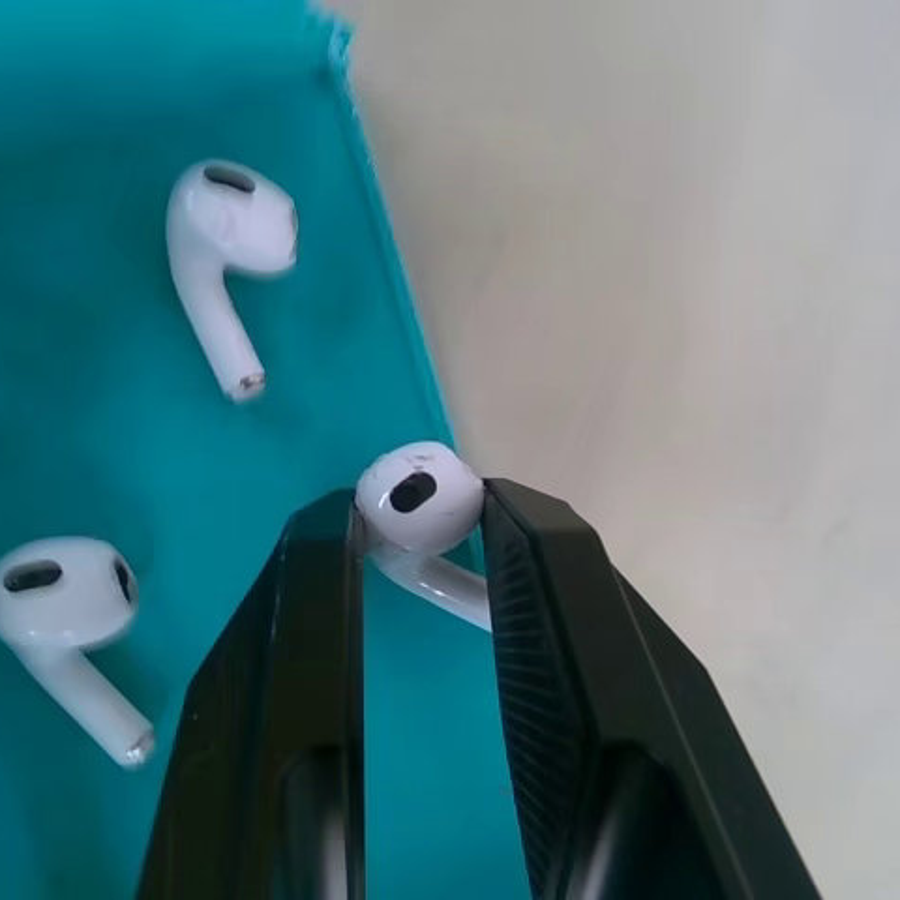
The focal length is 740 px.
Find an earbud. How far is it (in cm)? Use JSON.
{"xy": [417, 503], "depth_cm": 9.4}
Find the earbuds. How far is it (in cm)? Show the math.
Pixel: (229, 252)
Opposite edges: (231, 162), (231, 398)
Size in pixels = 398 - 162 = 236 px
Actual size ≈ 4.5 cm
Depth = focal length * actual size / size in pixels = 740 * 4.5 / 236 = 14.1 cm
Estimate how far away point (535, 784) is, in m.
0.071
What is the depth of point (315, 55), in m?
0.156
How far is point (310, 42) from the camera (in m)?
0.155
